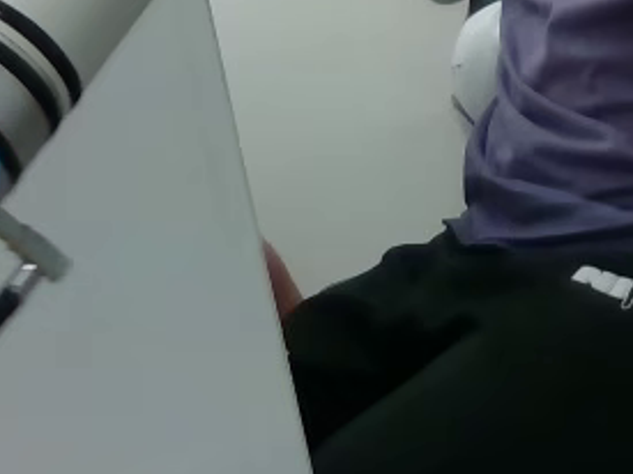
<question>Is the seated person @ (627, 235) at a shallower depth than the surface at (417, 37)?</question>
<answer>Yes.</answer>
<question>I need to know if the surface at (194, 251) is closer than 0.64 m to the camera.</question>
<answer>No.</answer>
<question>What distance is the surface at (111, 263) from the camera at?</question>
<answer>Approximately 0.81 m.</answer>
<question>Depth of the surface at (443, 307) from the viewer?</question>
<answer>Approximately 1.18 m.</answer>
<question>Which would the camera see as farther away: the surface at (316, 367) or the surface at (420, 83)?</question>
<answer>The surface at (420, 83).</answer>
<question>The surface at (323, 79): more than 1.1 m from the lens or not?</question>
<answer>Yes.</answer>
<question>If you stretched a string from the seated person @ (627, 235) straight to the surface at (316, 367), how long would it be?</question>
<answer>Approximately 0.30 m.</answer>
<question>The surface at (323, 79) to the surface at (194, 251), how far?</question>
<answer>Approximately 1.38 m.</answer>
